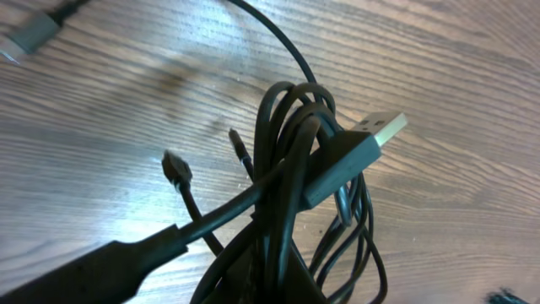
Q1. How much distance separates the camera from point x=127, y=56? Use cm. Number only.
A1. 18.0

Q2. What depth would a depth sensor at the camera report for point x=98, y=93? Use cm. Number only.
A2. 18.3

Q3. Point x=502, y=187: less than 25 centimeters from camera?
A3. nope

